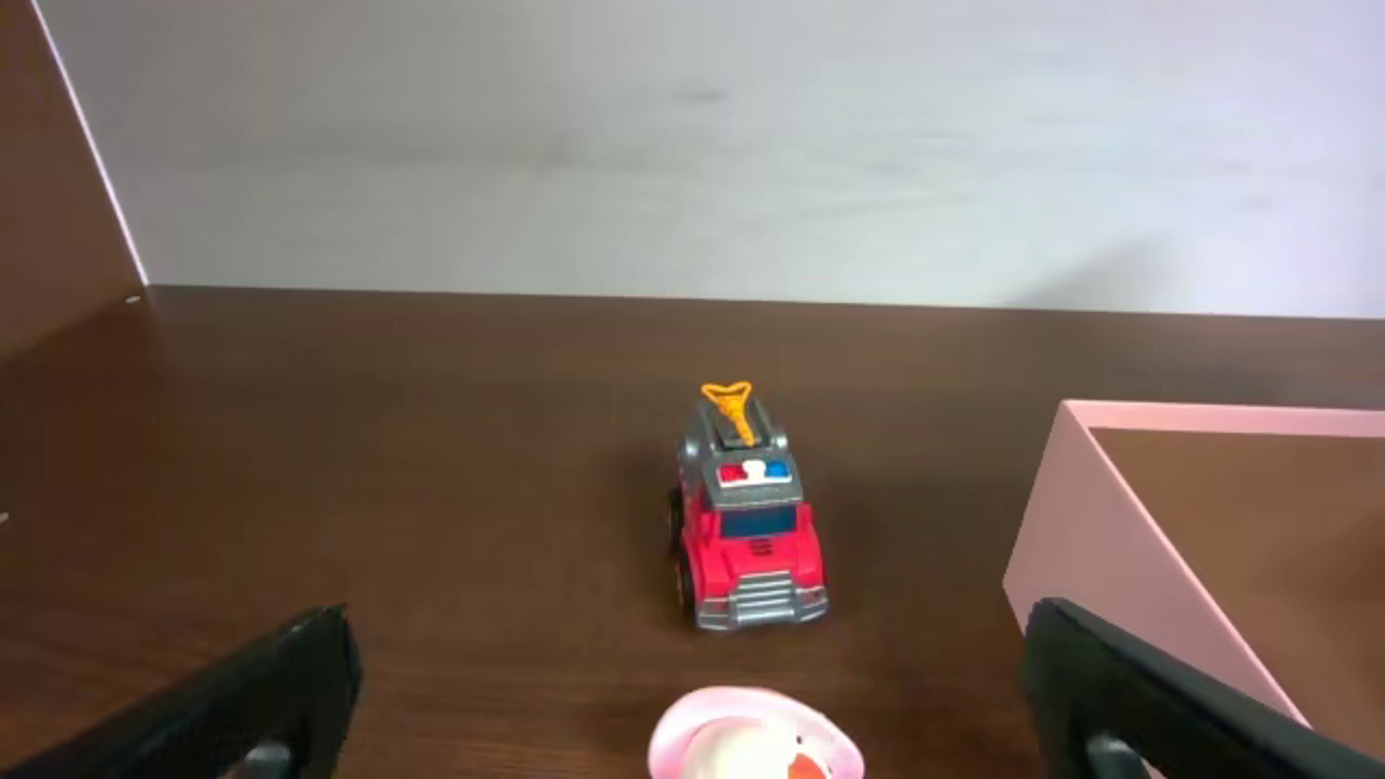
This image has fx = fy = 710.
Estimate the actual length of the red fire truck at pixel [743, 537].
Probably 10.7 cm.
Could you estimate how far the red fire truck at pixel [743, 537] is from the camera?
It's about 29.8 cm away.
